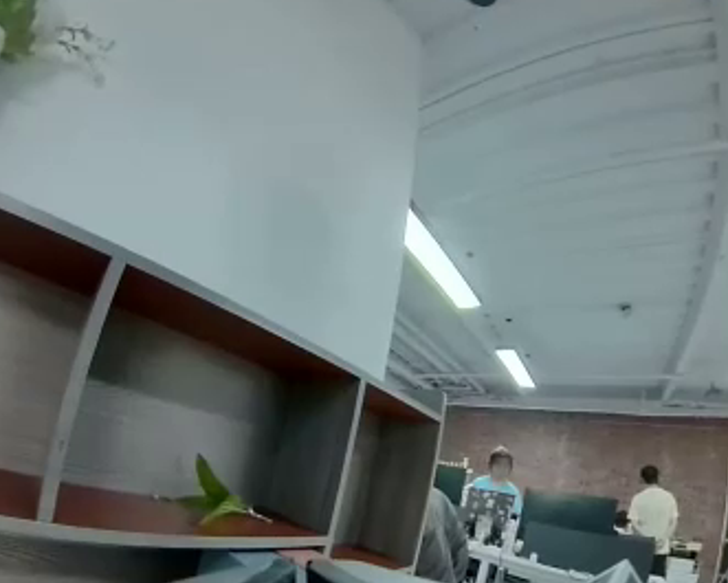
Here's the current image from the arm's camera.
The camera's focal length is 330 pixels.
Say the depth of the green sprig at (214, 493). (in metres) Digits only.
0.286
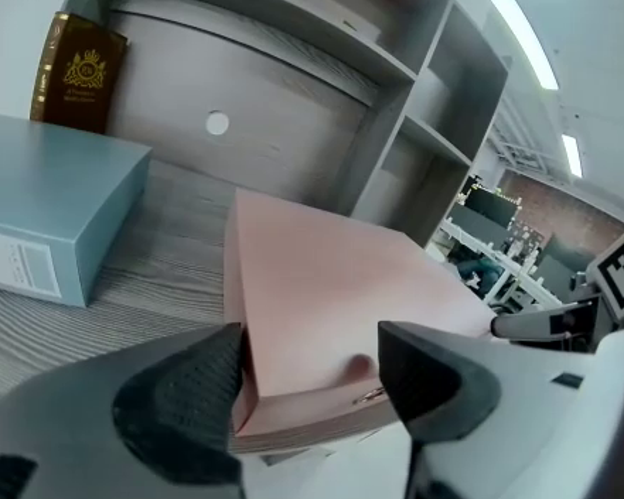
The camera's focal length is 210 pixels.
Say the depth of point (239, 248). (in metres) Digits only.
0.147
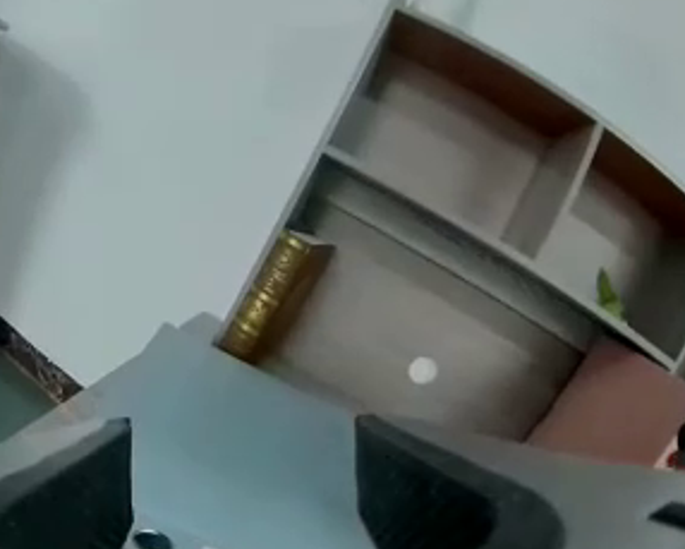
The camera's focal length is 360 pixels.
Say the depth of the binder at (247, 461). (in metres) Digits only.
0.288
